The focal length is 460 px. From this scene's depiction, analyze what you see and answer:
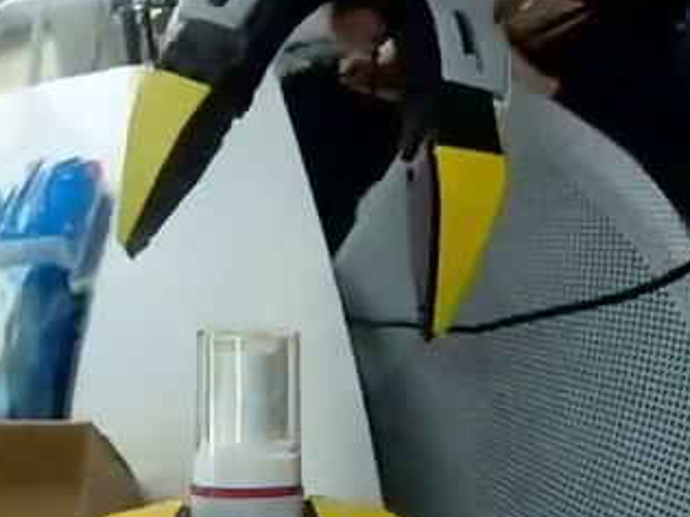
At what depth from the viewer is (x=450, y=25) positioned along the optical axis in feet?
0.401

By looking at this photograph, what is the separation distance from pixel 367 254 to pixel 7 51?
4.085 m

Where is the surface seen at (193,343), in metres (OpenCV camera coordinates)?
(-0.112, 0.063, 0.328)

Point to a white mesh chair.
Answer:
(608,452)

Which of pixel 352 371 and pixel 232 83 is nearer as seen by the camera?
pixel 232 83

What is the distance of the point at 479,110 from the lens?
0.393 feet

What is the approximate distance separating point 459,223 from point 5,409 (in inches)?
10.45

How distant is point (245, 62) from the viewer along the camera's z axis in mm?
112

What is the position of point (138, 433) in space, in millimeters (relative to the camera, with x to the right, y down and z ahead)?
(-134, 116, 269)

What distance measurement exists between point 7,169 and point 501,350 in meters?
0.592

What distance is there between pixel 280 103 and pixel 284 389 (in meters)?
0.579

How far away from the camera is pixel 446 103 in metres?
0.118

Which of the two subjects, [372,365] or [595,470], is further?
[372,365]

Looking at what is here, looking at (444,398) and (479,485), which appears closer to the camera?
(479,485)

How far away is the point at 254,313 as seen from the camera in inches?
14.04

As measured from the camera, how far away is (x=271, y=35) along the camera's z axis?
4.63 inches

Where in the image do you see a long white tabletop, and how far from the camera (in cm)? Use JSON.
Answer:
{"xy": [236, 267], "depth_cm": 39.0}

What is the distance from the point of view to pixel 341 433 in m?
0.294

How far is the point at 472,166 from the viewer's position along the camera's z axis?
116mm
